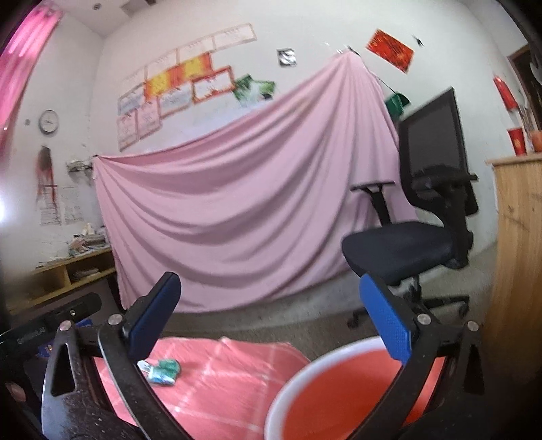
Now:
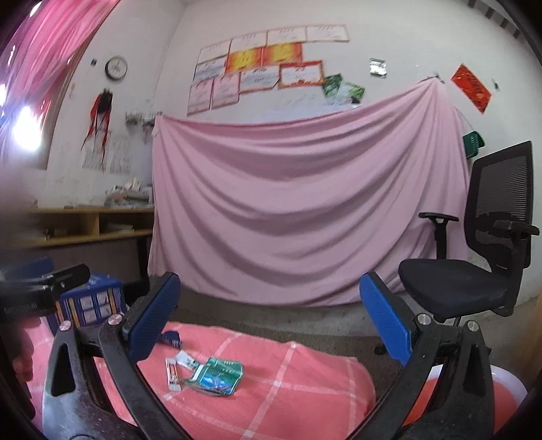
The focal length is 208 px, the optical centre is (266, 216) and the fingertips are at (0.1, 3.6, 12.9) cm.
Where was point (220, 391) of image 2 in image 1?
[164, 382]
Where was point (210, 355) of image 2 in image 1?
[160, 358]
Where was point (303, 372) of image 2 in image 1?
[226, 361]
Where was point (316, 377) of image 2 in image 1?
[236, 364]
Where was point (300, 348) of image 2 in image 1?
[228, 342]
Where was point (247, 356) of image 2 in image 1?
[186, 354]
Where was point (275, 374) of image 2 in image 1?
[205, 365]
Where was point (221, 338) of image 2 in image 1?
[168, 345]
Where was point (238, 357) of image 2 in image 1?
[179, 357]
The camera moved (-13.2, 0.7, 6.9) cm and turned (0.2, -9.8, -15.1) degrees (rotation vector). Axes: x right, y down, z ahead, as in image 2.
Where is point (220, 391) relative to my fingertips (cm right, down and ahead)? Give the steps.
Match in image 1: (164, 382)
Lens distortion: too large to triangulate
Estimated depth ~ 18.3 cm
Right of the camera ~ -5.7 cm
Down from the camera ~ 21.5 cm
From the fingertips = (right, down, depth) - fingertips = (-5.7, 21.5, 18.3) - (0.1, 3.6, 12.9) = (-5.8, 17.9, 5.4) cm
Is that point where the fingertips would close? no
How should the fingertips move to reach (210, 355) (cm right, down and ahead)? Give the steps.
Match in image 1: (160, 358)
Lens distortion: too large to triangulate
Estimated depth ~ 26.0 cm
Right of the camera ~ -8.7 cm
Down from the camera ~ 21.6 cm
From the fingertips = (right, down, depth) - fingertips = (-8.7, 21.6, 26.0) - (0.1, 3.6, 12.9) = (-8.8, 18.0, 13.1) cm
Is that point where the fingertips would close? no
